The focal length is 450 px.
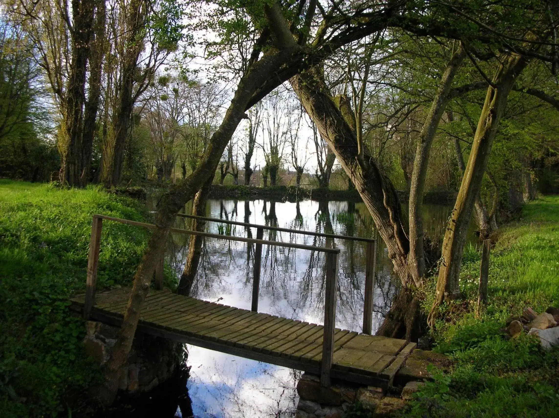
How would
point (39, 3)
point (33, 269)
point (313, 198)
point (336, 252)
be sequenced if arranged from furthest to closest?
point (313, 198) → point (39, 3) → point (33, 269) → point (336, 252)

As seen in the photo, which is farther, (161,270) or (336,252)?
(161,270)

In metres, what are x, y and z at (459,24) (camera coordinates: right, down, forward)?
(2.07, -2.12, 5.21)

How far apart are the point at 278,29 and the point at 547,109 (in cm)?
977

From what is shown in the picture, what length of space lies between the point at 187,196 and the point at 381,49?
4.06 m

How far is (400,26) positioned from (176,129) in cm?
3182

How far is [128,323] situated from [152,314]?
0.72 m

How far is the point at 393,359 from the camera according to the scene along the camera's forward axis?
4.38m

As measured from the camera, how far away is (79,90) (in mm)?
12742

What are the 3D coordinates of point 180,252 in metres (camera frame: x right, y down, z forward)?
(-2.84, 1.26, 12.98)

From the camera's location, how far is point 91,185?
1320 centimetres

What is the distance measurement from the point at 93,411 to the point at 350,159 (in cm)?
549

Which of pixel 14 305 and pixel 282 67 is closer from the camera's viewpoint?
pixel 14 305

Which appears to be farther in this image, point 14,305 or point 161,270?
point 161,270

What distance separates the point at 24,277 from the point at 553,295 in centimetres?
684

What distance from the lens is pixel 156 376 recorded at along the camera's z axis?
18.8 feet

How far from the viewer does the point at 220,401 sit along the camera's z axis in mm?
5652

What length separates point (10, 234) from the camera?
6.97 metres

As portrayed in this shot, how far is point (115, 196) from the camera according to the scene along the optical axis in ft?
40.6

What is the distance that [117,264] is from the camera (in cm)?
699

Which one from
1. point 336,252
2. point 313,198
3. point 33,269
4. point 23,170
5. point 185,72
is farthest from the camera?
point 313,198

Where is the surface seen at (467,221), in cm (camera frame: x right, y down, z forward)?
(267, 18, 643)

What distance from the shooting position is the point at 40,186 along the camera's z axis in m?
13.4
